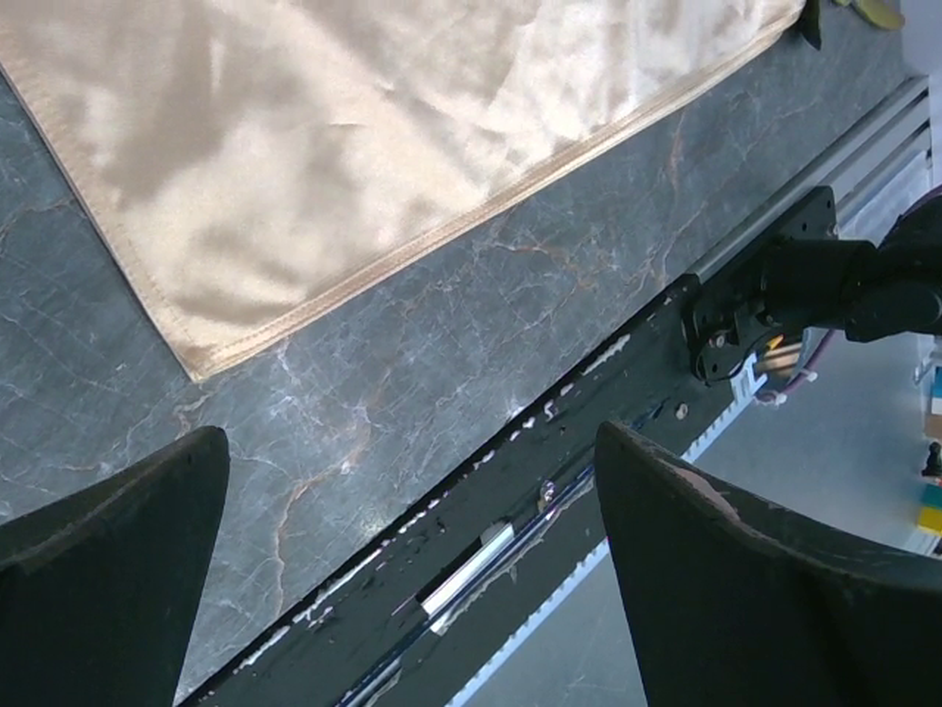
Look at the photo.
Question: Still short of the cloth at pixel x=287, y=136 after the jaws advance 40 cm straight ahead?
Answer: no

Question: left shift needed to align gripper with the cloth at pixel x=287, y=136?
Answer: yes

